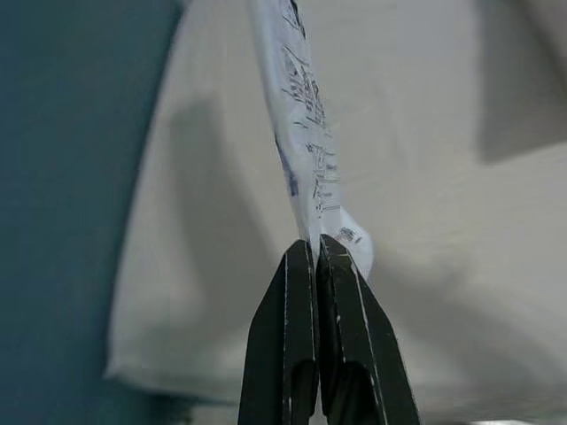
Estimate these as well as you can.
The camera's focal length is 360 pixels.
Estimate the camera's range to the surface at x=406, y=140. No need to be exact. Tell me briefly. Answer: The camera is 45cm from the surface at x=406, y=140.
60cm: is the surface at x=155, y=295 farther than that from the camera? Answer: no
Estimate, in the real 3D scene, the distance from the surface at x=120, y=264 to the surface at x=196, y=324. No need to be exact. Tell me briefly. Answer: That's roughly 14cm.
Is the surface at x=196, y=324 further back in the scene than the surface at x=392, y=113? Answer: no
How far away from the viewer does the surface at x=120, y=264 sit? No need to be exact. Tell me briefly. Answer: Somewhere near 47cm.
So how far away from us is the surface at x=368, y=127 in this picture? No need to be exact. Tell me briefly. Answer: Somewhere near 48cm.
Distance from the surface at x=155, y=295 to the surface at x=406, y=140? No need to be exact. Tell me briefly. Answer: I'd say 36cm.
